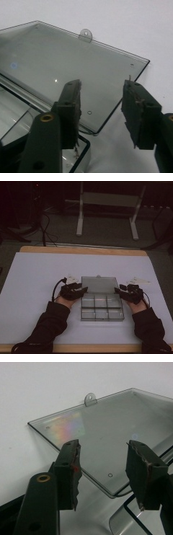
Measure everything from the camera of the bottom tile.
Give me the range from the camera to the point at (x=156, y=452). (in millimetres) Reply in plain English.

The point at (x=156, y=452) is at a depth of 182 millimetres.

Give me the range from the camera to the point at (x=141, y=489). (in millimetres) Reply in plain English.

The point at (x=141, y=489) is at a depth of 80 millimetres.

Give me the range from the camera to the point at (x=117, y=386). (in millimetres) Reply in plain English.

The point at (x=117, y=386) is at a depth of 265 millimetres.

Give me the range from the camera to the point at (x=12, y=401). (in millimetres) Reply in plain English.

The point at (x=12, y=401) is at a depth of 194 millimetres.

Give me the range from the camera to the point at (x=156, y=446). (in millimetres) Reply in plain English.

The point at (x=156, y=446) is at a depth of 189 millimetres.

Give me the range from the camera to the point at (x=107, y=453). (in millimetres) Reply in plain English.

The point at (x=107, y=453) is at a depth of 169 millimetres.

